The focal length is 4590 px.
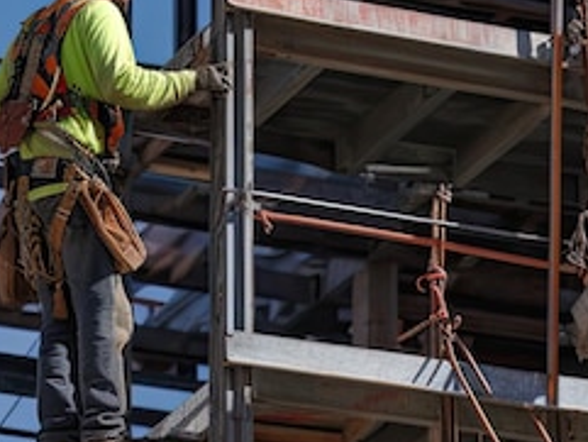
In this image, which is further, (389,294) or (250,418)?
(389,294)

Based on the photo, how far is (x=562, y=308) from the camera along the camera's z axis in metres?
29.4

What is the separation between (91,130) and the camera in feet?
76.3

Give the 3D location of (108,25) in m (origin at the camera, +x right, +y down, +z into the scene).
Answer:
(-0.93, -0.98, 23.04)

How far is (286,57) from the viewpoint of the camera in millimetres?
23955

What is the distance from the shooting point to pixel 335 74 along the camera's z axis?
82.0ft

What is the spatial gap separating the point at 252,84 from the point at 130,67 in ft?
3.45

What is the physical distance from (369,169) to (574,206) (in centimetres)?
250

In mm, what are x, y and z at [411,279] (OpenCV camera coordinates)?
(754, 377, 29568)

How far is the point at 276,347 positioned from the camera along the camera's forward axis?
76.0ft

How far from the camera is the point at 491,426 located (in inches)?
923

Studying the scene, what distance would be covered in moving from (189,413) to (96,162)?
5.15ft

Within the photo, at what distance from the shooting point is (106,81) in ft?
75.5

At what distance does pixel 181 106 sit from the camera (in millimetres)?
24024

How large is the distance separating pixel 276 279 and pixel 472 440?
5714mm

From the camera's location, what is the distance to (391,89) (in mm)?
25064

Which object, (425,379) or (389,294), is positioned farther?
(389,294)

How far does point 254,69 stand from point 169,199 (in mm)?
4831

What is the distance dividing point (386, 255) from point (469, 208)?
599 mm

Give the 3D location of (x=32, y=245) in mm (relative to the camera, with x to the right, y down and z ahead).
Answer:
(-1322, 124, 23306)

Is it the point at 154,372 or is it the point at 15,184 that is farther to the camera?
the point at 154,372
